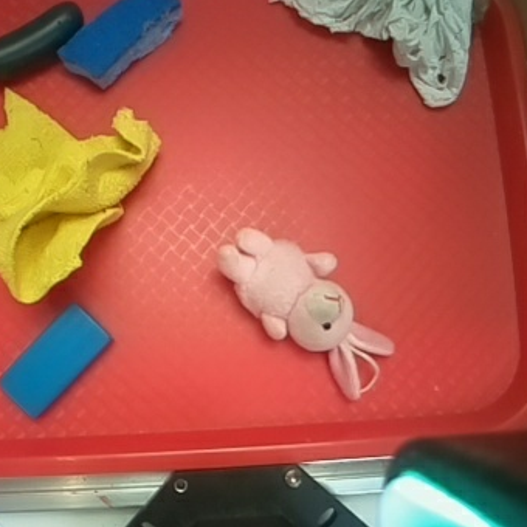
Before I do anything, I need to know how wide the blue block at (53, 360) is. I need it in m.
That'd be about 0.031 m.
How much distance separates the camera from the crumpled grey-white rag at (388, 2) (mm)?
Maybe 283 mm.
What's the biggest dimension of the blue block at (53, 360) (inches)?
around 2.6 in
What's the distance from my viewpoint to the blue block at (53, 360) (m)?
Around 0.285 m.
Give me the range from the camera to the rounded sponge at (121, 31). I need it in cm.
Estimated at 28.6 cm.
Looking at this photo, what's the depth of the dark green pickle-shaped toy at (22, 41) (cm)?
It's about 28.3 cm away.
